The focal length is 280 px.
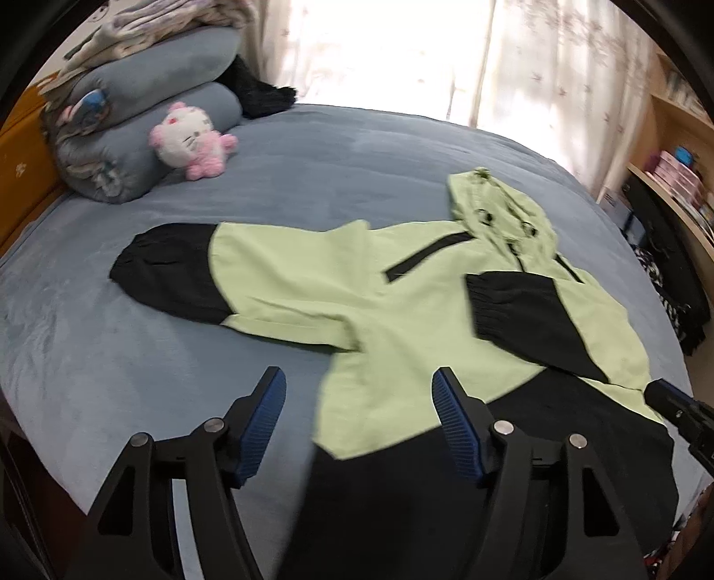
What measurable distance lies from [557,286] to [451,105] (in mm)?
1096

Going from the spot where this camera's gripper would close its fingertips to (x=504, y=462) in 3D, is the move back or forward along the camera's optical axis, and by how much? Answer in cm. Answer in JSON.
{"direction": "back", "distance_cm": 7.6}

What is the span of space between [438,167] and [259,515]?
0.75 m

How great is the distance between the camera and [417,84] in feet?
3.17

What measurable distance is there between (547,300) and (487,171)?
15.66 inches

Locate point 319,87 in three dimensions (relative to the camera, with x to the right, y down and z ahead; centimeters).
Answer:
(-17.3, -101.5, 99.8)

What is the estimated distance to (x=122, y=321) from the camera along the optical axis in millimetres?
262

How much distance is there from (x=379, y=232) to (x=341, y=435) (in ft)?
1.03

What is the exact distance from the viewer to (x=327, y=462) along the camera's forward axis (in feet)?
0.61

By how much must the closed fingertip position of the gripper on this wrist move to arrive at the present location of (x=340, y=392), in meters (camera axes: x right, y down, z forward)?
(-0.013, 0.046, 0.108)

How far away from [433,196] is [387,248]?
0.22 metres

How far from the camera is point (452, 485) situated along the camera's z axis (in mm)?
184

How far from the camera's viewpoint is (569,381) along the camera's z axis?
10.50 inches

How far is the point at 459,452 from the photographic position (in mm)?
77

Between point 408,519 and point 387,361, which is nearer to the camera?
point 408,519

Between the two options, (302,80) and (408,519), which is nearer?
(408,519)

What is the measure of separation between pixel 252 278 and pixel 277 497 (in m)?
0.25

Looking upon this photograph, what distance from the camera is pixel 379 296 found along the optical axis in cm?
32.1

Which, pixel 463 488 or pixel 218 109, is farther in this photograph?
pixel 218 109

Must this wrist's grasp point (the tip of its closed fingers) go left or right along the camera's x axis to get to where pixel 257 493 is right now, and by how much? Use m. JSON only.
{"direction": "left", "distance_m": 0.080}

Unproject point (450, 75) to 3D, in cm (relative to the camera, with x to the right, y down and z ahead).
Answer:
(43.1, -103.4, 87.7)

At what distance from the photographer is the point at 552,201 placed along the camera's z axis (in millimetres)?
620

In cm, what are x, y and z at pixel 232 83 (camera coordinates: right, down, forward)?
(-50.7, -89.7, 77.5)

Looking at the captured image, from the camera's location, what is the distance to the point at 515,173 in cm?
70.4

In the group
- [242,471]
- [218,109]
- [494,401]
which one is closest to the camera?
[242,471]

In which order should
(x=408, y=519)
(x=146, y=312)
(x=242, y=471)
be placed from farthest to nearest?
(x=146, y=312) > (x=408, y=519) > (x=242, y=471)

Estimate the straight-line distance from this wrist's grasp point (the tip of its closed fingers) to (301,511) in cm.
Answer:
12.8
